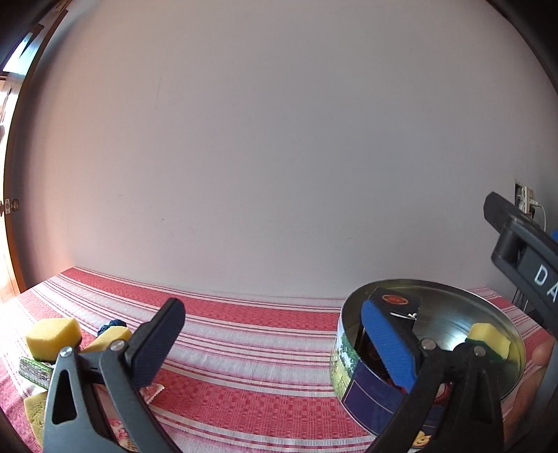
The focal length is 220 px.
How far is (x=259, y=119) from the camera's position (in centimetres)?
31.2

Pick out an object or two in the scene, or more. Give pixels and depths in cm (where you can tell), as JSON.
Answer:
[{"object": "yellow-green sponge", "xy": [488, 340]}, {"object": "red striped tablecloth", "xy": [244, 335], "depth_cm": 27.8}, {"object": "round metal tin", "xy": [450, 317], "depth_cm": 24.7}, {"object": "small packet", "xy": [153, 390], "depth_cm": 15.1}, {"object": "black box", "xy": [394, 303]}]

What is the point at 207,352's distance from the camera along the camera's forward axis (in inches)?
9.20

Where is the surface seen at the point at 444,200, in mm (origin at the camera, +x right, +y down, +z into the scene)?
(337, -73, 323)

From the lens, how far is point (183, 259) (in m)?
0.378

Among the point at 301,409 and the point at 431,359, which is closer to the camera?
the point at 431,359

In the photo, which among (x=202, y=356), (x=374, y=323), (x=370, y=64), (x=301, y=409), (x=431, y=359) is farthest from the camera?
(x=370, y=64)

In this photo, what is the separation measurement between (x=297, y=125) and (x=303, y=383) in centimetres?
36.1

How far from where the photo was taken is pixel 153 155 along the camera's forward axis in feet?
1.096

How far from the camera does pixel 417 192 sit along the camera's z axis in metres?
0.324

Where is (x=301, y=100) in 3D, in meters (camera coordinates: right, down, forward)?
(0.044, -0.225, 0.301)

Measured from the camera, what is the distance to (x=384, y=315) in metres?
0.088

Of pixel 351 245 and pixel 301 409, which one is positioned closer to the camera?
pixel 301 409

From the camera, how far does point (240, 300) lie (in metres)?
0.373

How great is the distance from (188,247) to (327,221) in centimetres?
25.1

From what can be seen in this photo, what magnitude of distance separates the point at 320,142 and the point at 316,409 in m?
0.361

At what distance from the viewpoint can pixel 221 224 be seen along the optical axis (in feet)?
1.174

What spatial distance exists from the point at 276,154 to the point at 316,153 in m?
0.063
